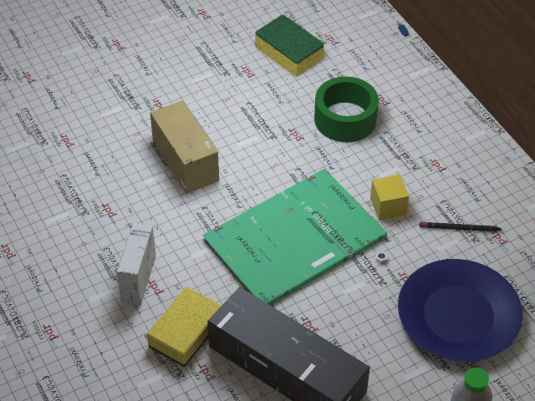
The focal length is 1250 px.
[request] Give me the depth of the box at [136, 264].
[reply] 5.8 feet
[request] What's the camera depth reading for point [225, 175]?
[reply] 6.4 feet
[request] I need to know which is nearer the camera, point [277, 347] or point [306, 83].
[reply] Point [277, 347]
[request] What depth would a depth sensor at the camera report for the pen at [460, 226]?
[reply] 6.2 feet
[request] Checking: how far is point [426, 349] from my camera right now?
[reply] 5.7 feet
[request] If you measured straight from point [306, 83] to the pen at [460, 226] with a ruler, what would you get?
[reply] 1.3 feet
[request] What depth does the camera see point [318, 230] at?
[reply] 6.1 feet
[request] distance from camera to point [257, 220]?
[reply] 6.2 feet
